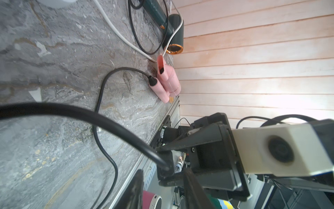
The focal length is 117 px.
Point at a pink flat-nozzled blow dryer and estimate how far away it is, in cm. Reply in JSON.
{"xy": [167, 81], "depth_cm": 38.2}
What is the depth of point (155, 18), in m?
0.331
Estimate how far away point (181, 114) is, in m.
0.783
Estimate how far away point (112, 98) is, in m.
0.224
